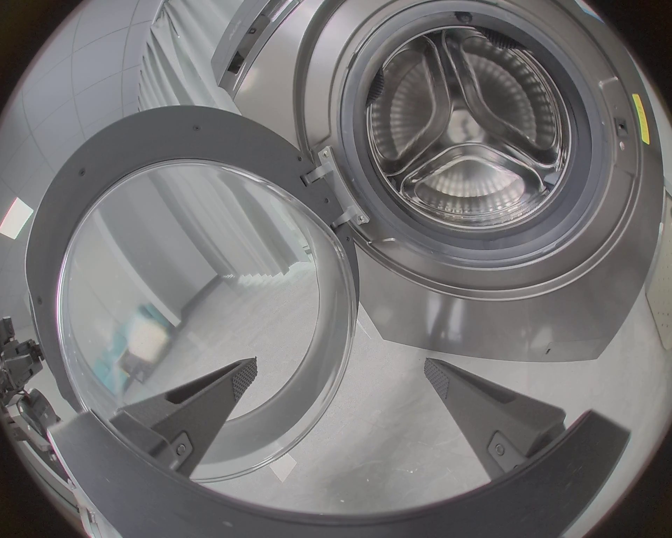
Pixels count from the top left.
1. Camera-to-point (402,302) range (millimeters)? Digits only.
375
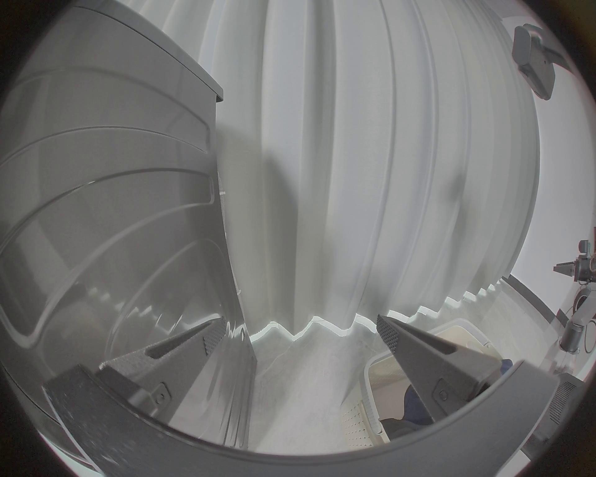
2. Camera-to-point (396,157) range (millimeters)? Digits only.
453
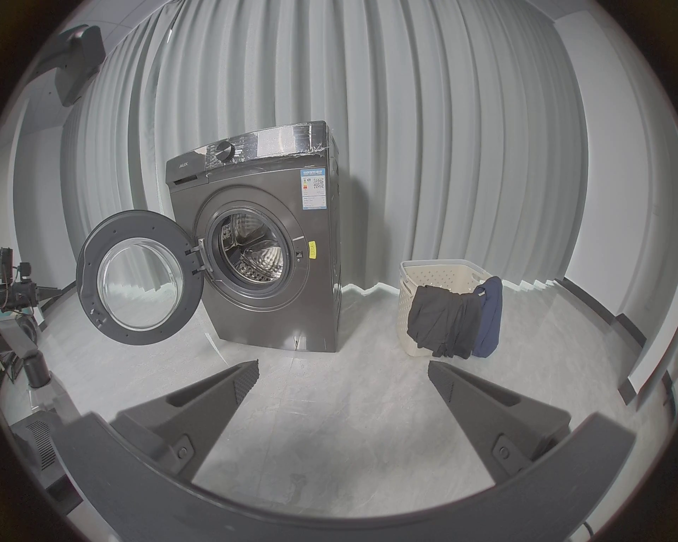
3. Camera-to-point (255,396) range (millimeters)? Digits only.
575
